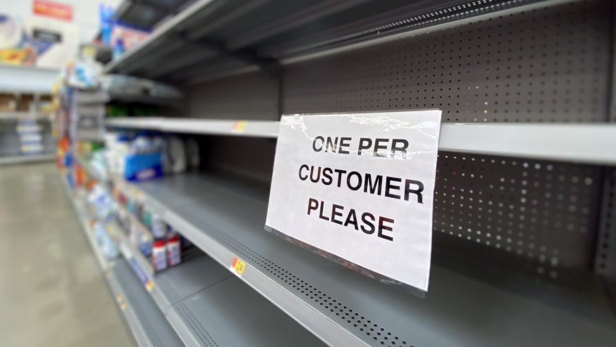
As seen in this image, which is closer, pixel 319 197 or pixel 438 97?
pixel 319 197

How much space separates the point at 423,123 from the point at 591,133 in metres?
0.19

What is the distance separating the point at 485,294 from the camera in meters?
0.61

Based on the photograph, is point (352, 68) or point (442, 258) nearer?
point (442, 258)

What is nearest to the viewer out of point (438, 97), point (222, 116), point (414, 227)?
point (414, 227)

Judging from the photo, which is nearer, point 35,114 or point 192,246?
point 192,246

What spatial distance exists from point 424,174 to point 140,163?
169cm

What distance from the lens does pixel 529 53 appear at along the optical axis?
0.66 metres

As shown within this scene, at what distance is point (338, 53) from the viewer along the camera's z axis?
1.05m

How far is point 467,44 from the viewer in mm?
741

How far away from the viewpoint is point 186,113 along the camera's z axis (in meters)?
2.17

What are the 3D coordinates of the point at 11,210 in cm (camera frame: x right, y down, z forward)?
(-360, 45, 308)

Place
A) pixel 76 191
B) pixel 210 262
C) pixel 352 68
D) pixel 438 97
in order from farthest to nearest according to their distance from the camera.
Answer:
pixel 76 191 > pixel 210 262 > pixel 352 68 > pixel 438 97

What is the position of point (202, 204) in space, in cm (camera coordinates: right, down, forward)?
(-48, 14, 115)

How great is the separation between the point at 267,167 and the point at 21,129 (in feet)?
26.7

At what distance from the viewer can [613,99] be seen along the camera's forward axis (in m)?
0.59

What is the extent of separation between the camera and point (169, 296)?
1093 mm

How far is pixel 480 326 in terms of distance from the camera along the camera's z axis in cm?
52

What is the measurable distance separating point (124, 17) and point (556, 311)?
287cm

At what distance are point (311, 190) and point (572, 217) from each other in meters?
0.69

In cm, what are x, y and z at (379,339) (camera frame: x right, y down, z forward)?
(14, 32, 49)

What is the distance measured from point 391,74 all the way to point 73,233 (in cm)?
324

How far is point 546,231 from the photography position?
0.69 m
